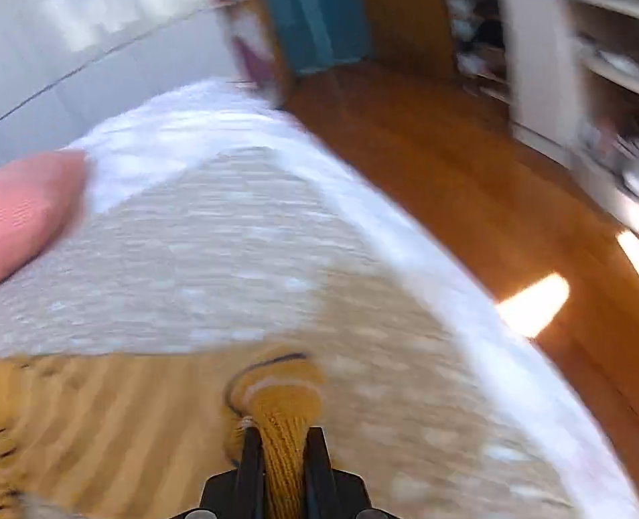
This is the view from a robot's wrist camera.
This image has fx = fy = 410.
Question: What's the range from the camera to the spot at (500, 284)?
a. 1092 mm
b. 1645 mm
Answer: a

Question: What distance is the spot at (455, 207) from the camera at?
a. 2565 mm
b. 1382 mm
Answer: b

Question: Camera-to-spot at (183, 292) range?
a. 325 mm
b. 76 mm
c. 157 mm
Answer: a

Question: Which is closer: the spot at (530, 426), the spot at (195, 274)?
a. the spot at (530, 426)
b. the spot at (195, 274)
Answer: a

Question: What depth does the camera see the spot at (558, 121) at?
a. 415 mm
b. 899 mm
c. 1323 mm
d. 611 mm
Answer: c

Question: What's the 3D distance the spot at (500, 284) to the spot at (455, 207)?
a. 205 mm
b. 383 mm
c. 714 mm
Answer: b

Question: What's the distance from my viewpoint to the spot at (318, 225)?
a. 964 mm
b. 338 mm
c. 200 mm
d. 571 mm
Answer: b

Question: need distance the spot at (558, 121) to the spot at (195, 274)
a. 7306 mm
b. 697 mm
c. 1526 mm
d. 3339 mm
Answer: c

